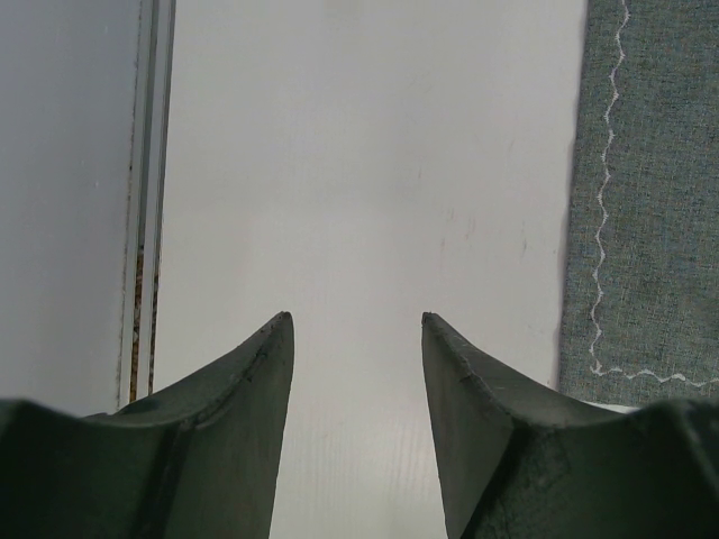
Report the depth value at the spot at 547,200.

26.2cm

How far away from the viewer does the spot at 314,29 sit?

28.8cm

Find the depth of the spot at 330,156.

28.7cm

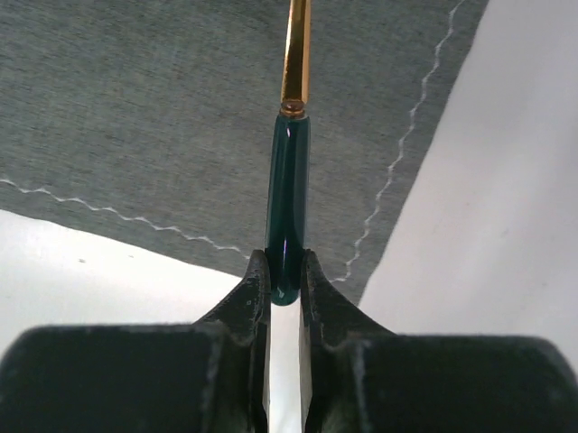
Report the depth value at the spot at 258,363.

6.8cm

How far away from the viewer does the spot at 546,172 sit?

28.1cm

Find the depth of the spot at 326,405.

6.4cm

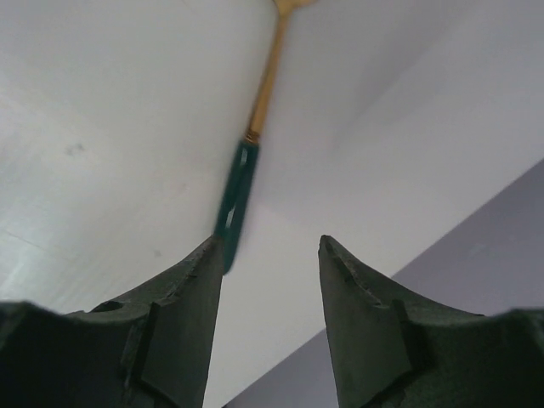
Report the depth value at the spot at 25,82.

11.5cm

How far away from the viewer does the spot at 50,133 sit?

12.8cm

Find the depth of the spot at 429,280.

30.1cm

